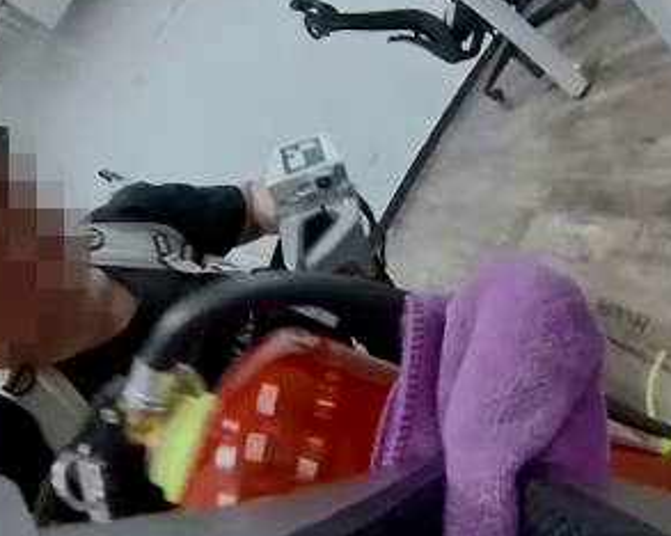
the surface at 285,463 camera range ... 0.122 m
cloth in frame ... yes
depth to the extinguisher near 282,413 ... 0.133 m
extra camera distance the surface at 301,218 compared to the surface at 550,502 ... 0.357 m
